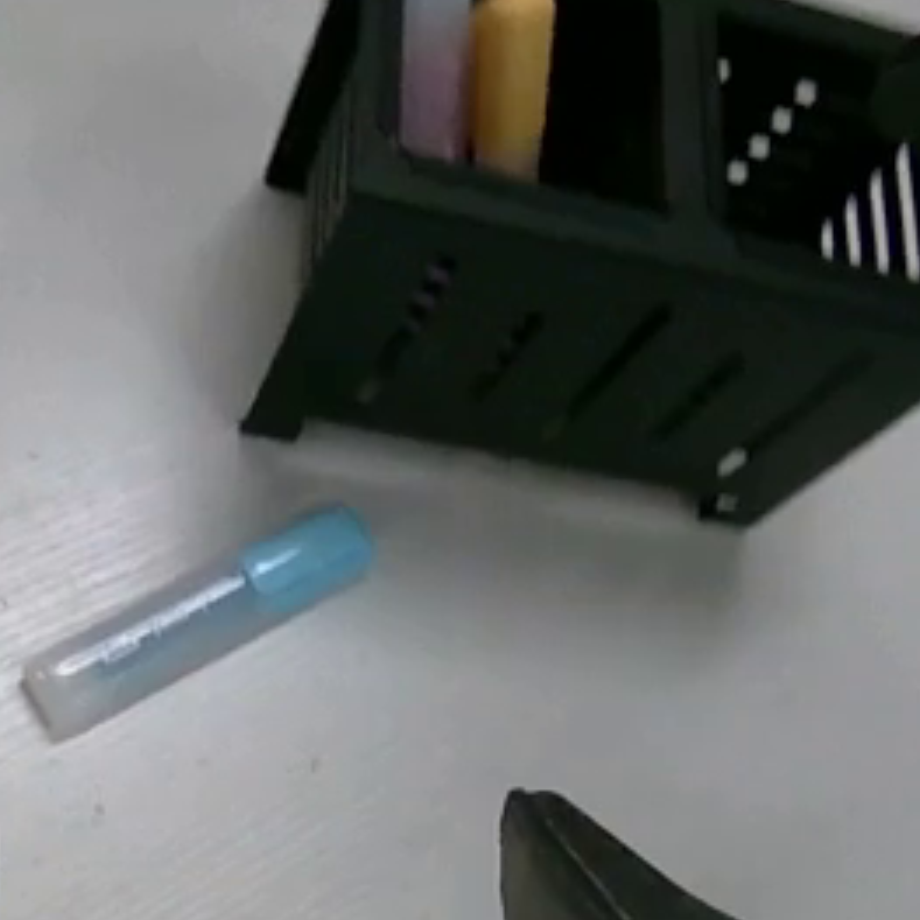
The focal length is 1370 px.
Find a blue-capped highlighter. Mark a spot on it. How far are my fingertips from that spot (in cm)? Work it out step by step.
Where the fingertips would meet: at (242, 816), depth ≈ 14.9 cm
Blue-capped highlighter: at (204, 613), depth ≈ 41.6 cm
Forward = object depth - fingertip depth = 41.6 - 14.9 = 26.7 cm
Right of the fingertips ≈ -2.2 cm
Down from the fingertips ≈ -3.2 cm
Total distance = sqrt(forward^2 + right^2 + down^2) = sqrt(26.7^2 + (-2.2)^2 + (-3.2)^2) = 27.0 cm
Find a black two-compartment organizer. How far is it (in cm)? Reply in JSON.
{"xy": [725, 281], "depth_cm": 35.4}
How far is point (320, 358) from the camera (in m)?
0.403
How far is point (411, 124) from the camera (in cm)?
38.0
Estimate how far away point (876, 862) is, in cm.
46.3
